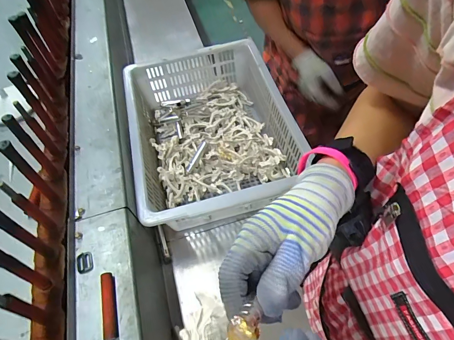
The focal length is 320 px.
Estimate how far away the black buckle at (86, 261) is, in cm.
50.2
